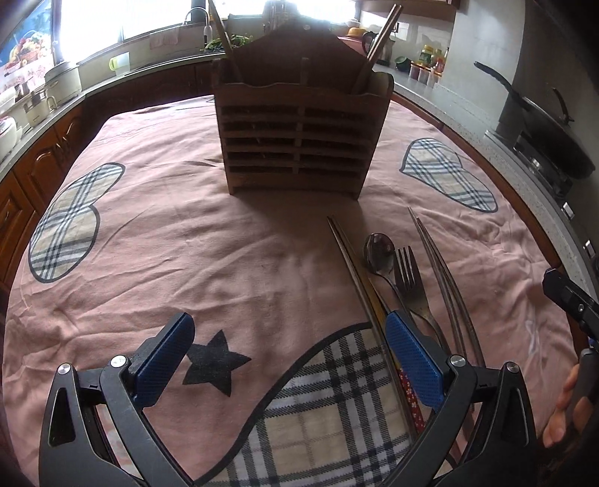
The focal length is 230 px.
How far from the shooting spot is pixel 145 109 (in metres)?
0.421

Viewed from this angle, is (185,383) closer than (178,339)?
No

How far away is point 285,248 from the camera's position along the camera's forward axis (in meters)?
0.194

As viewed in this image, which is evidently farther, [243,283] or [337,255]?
[337,255]

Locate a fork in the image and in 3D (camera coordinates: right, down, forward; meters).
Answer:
(410, 273), at (0.106, 0.024, 0.180)

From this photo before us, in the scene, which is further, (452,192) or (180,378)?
(452,192)

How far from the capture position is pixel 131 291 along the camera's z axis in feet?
0.504

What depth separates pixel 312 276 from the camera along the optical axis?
179 mm

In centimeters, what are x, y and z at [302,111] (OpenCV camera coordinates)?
(1.2, -11.0, 16.7)

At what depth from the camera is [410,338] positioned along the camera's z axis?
3.28 inches

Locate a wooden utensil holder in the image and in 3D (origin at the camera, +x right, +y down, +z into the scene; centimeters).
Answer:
[295, 138], at (0.6, -9.5, 18.9)

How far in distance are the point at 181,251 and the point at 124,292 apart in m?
0.063

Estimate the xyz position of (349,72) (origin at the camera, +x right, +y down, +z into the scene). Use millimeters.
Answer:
(61, -174, 178)

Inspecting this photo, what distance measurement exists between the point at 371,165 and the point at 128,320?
0.325 meters

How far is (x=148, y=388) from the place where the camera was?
6.1cm

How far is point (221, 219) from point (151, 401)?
17.0cm

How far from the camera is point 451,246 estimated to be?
8.15 inches

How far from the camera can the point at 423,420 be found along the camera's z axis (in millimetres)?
109

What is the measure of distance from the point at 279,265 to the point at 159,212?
0.446 ft

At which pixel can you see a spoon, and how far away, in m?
(380,251), 0.184 m
